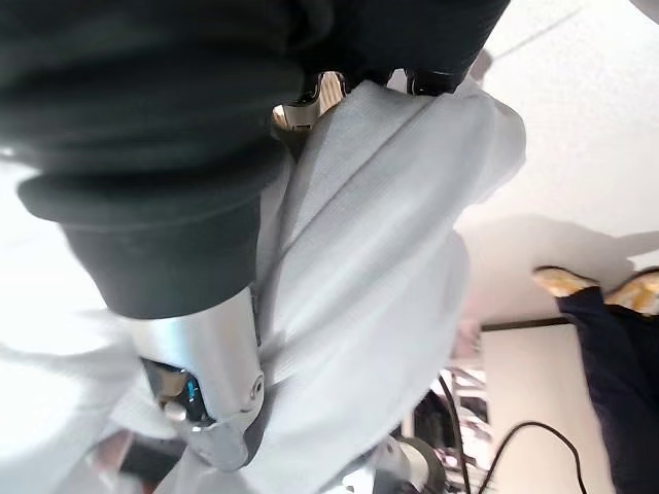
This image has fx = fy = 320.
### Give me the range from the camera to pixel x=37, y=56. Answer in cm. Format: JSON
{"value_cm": 8.1}

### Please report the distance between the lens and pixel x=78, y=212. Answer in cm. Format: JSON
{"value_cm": 7.3}

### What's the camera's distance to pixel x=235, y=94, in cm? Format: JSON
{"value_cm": 8.3}

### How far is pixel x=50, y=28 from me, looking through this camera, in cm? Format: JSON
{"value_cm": 7.8}

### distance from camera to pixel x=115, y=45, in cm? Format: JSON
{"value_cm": 8.4}

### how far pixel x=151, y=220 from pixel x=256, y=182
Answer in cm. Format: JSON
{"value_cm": 2.7}

